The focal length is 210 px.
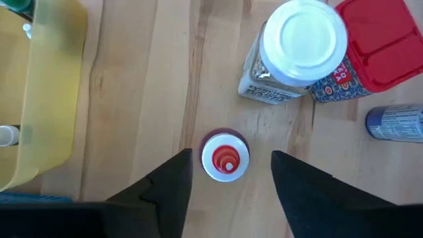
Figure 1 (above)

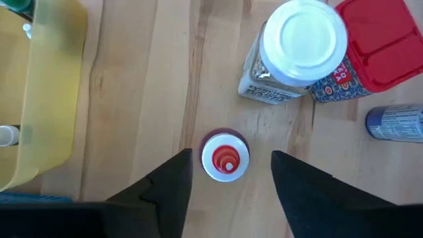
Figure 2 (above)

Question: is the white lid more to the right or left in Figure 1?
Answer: right

